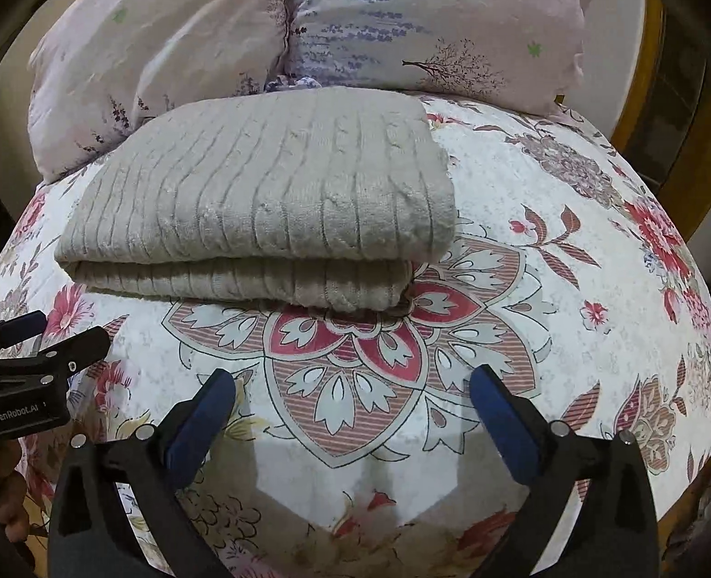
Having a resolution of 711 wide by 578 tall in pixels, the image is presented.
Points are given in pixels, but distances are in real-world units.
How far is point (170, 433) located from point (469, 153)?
0.26 m

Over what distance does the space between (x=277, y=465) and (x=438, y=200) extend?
11.4 cm

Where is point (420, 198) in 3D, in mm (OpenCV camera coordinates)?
(21, -30, 87)

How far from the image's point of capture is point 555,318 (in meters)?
0.12

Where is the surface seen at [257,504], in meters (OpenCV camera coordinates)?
(-0.038, 0.085, 0.082)

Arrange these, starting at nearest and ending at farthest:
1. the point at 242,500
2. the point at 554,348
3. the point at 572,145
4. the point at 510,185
1. the point at 242,500
2. the point at 554,348
3. the point at 510,185
4. the point at 572,145

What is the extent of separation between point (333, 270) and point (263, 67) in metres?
0.30

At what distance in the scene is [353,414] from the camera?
0.10 meters

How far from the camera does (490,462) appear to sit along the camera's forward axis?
0.09m

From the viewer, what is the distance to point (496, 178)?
0.611ft

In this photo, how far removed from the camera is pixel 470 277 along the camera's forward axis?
0.447 feet

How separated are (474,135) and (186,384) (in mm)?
295

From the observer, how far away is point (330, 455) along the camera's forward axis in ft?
0.31

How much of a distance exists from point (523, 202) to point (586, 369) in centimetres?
12.5

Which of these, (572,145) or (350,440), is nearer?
(350,440)

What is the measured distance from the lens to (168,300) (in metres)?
0.14

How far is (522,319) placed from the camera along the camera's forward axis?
123 millimetres

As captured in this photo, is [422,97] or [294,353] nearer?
[294,353]

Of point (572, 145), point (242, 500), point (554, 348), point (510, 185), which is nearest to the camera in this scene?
point (242, 500)

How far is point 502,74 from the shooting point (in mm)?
235

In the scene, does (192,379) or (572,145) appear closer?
(192,379)

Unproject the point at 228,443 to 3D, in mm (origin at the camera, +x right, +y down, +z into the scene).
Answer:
(-53, 64, 97)

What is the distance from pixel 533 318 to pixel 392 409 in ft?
0.28
